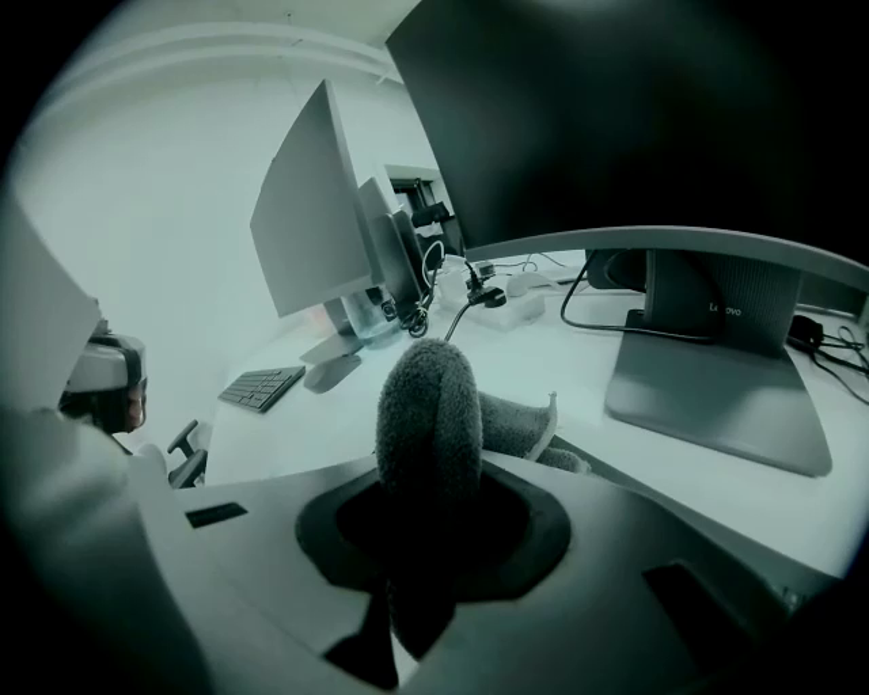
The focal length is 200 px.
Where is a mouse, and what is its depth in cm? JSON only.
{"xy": [330, 372], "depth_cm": 31.1}
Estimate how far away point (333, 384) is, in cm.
31.0
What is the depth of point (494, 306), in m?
0.299
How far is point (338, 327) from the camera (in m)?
0.545
